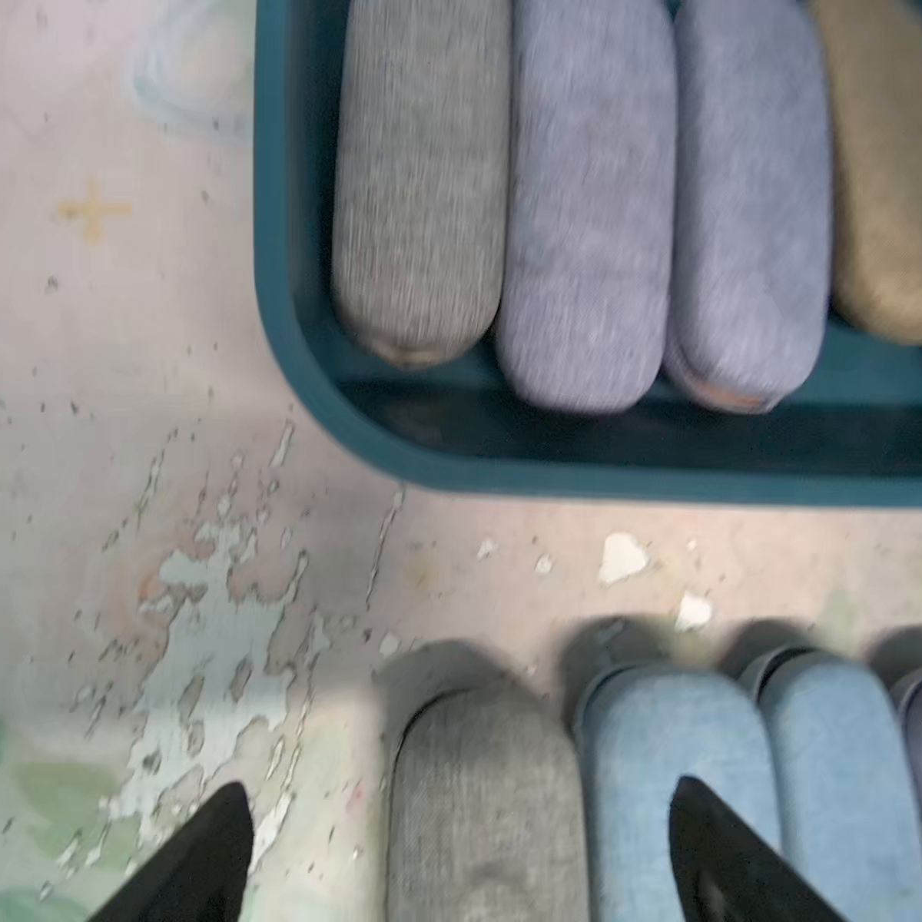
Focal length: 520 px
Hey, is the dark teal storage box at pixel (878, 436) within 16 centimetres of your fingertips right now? No.
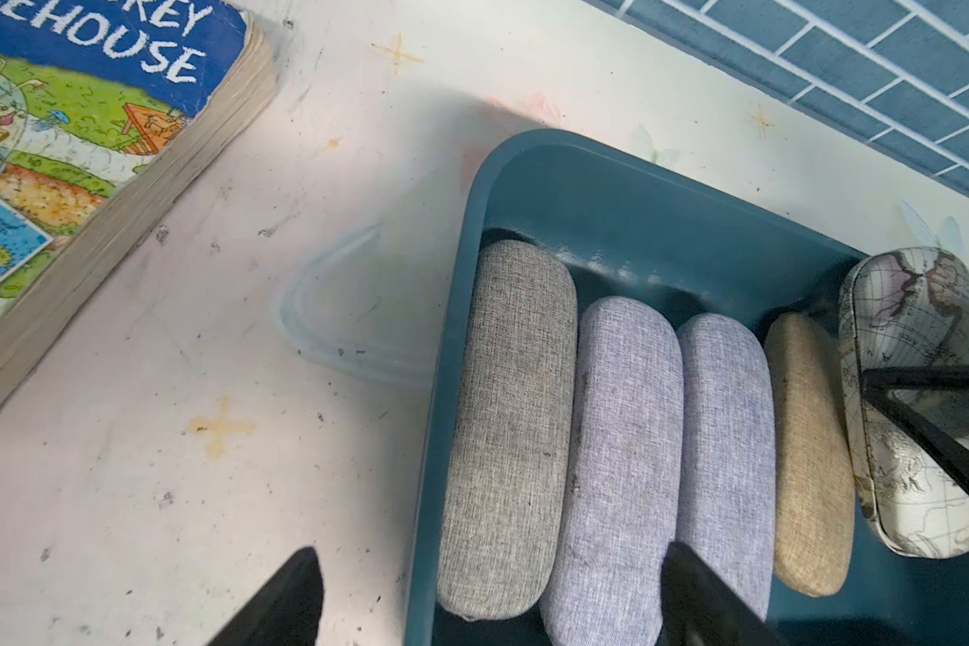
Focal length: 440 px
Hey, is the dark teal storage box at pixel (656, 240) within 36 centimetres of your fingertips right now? Yes.
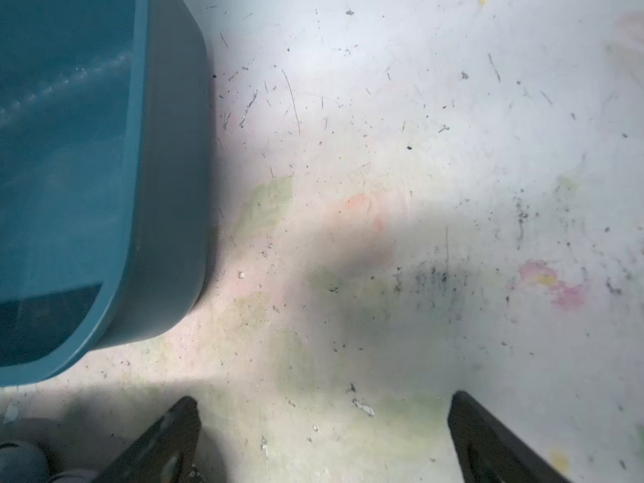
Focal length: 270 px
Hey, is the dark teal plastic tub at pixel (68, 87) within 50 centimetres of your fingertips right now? Yes.
